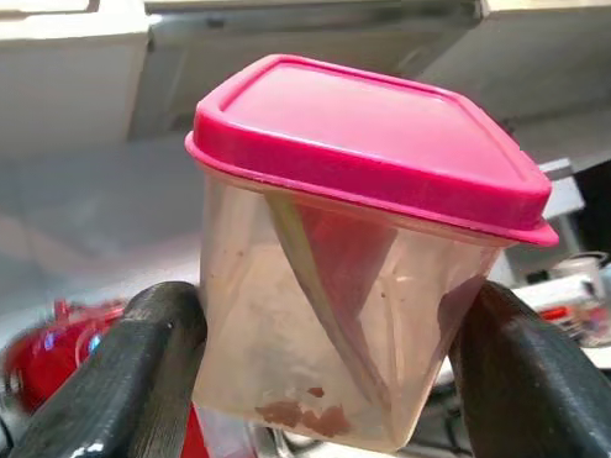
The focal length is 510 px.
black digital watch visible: NO
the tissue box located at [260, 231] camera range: Not in frame
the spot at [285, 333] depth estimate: 0.100 metres
